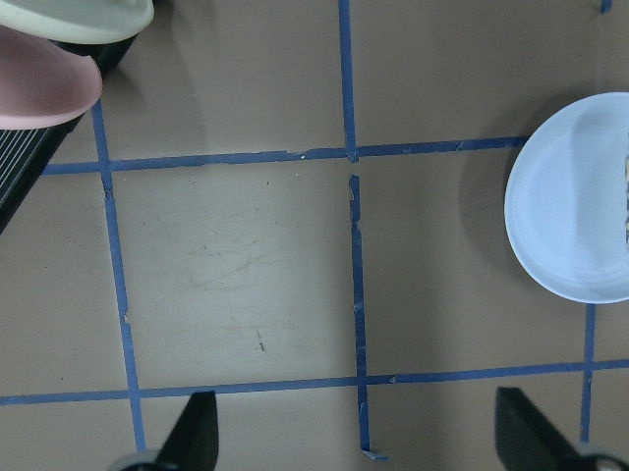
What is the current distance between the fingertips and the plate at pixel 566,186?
roughly 15.2 inches

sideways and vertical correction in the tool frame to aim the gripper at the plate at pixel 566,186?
right: 9.1 inches; up: 2.9 inches

